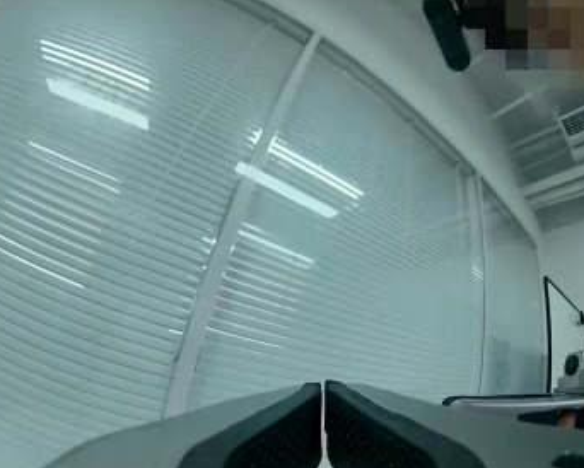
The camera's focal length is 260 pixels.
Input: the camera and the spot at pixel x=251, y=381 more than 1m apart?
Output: No
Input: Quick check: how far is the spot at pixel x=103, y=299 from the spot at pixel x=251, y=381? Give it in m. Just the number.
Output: 0.321
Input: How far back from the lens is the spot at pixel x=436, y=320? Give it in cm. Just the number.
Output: 75.6
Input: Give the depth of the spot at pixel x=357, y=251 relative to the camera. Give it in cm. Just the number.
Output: 68.2
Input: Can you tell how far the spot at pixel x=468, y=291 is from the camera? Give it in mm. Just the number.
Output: 894
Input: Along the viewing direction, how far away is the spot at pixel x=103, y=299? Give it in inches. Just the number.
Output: 15.4
